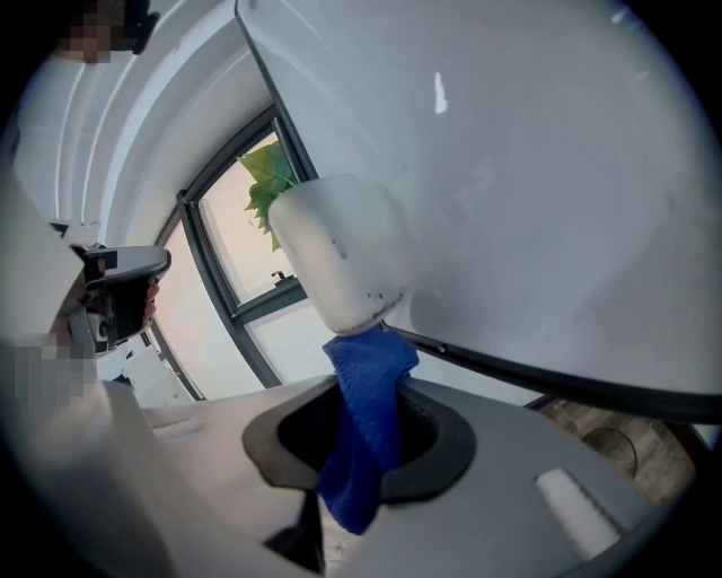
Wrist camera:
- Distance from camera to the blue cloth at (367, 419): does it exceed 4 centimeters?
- yes
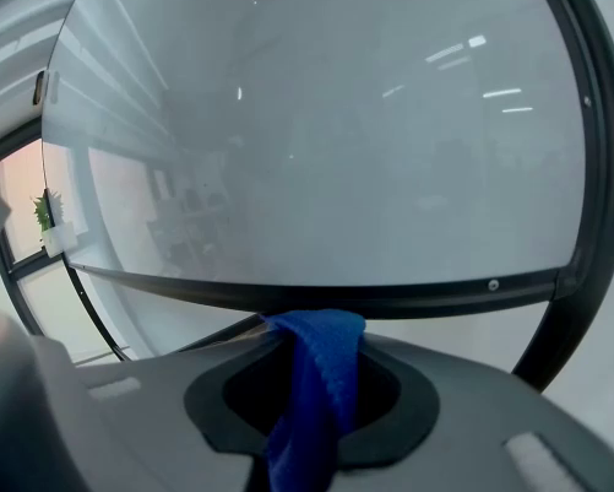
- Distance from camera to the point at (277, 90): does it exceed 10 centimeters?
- no
